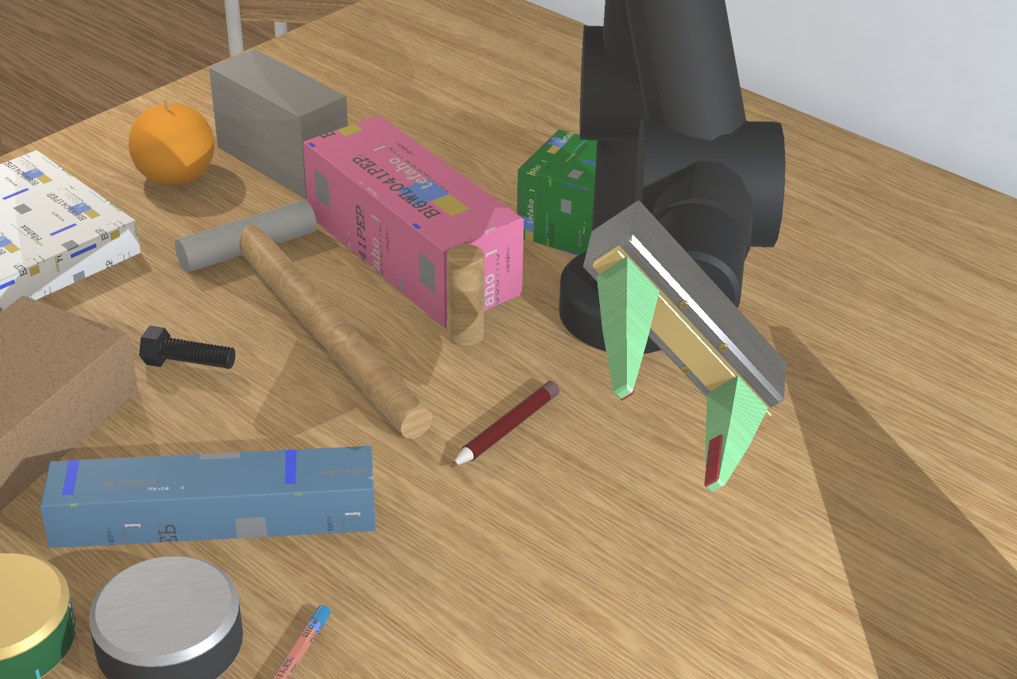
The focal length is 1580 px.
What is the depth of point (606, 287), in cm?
81.7
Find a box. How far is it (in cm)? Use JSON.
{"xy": [410, 213], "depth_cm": 117.4}
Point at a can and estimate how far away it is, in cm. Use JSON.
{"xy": [167, 621], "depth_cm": 89.6}
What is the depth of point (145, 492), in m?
0.978
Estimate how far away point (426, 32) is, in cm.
156.6
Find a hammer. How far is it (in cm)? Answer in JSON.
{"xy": [307, 303], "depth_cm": 116.1}
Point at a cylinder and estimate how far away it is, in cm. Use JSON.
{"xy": [465, 294], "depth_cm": 113.1}
